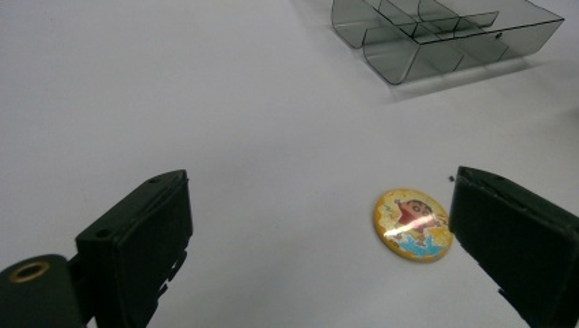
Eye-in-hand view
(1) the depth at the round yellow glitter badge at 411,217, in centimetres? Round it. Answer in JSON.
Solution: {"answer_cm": 17}
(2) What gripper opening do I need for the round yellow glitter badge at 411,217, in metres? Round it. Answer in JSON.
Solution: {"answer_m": 0.04}
